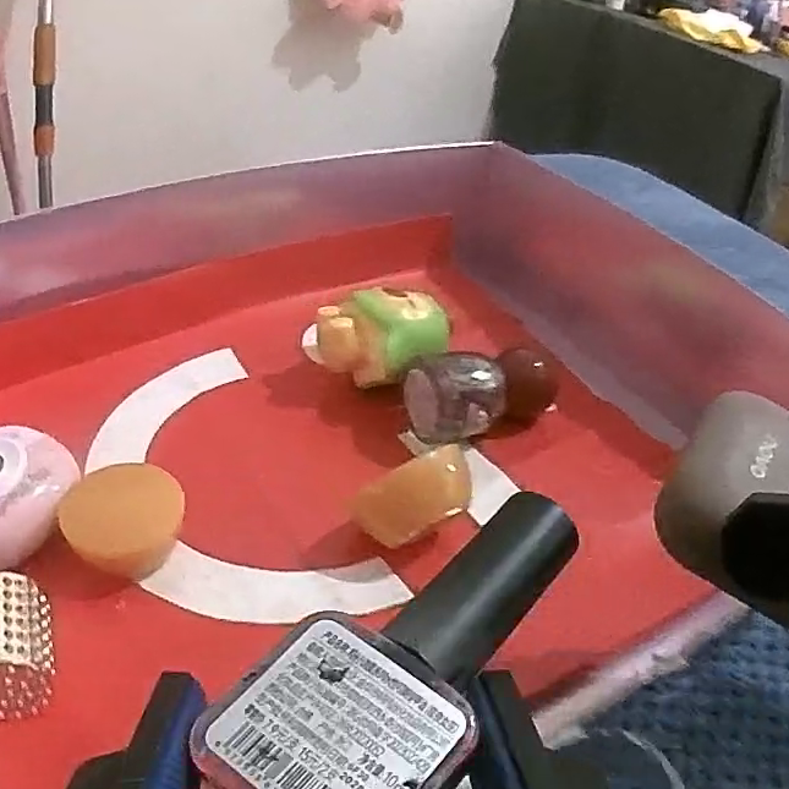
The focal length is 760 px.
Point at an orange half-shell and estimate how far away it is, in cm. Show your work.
Pixel: (412, 497)
Edge pixels: (361, 530), (470, 470)
Size in pixels = sqrt((470 - 361)^2 + (530 - 470)^2) = 124 px
Actual size ≈ 3.6 cm
Depth = focal length * actual size / size in pixels = 760 * 3.6 / 124 = 22.1 cm
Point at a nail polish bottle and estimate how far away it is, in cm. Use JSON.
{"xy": [339, 754], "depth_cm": 10.0}
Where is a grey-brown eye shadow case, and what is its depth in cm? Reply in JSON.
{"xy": [743, 485], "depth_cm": 12.8}
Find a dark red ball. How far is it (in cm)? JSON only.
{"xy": [531, 381], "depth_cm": 25.9}
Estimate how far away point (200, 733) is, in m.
0.103
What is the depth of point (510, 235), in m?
0.327
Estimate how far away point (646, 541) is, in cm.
22.8
